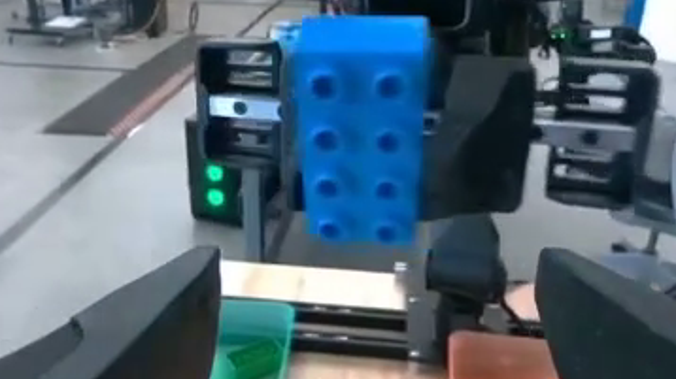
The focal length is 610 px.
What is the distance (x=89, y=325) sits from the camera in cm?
7.2

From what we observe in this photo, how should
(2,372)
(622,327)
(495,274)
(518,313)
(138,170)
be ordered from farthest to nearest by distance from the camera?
(138,170)
(518,313)
(495,274)
(622,327)
(2,372)

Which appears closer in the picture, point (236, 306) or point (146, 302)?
point (146, 302)

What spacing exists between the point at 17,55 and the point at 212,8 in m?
2.006

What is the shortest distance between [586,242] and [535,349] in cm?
221.0

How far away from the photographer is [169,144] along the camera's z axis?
12.241ft

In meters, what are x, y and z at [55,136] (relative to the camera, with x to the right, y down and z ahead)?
(-1.754, -0.330, 3.773)

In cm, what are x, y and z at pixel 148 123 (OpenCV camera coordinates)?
(-125.8, -44.0, 403.6)

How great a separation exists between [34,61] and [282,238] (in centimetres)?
415.6

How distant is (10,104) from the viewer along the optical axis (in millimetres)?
4284

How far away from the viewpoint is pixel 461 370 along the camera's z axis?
692 mm

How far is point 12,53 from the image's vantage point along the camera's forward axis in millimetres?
5430

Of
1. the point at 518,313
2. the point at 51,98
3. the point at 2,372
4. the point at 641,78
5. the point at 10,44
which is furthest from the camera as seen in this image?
the point at 10,44

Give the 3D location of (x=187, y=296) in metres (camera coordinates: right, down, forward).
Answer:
(-0.021, 0.015, 0.085)

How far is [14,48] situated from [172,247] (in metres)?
4.066

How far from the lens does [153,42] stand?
19.714ft

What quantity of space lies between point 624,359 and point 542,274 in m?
0.026

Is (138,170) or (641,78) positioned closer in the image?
(641,78)

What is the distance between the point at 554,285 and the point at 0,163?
381.2cm

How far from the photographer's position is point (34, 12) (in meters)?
5.830

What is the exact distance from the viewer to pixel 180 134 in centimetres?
387.3

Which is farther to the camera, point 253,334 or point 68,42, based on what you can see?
point 68,42

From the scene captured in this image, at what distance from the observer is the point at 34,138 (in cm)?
376.6
